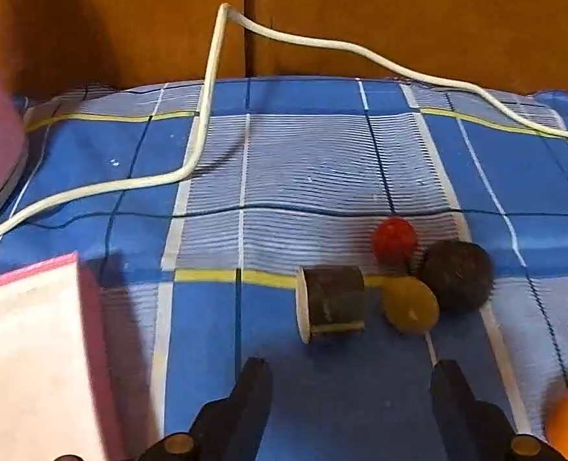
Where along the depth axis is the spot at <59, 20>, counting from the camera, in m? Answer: 0.29 meters
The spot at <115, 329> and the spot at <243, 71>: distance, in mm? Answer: 273 millimeters
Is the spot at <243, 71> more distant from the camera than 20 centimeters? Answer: yes
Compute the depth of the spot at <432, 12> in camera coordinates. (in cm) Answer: 32 centimeters
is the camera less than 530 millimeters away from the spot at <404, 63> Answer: yes
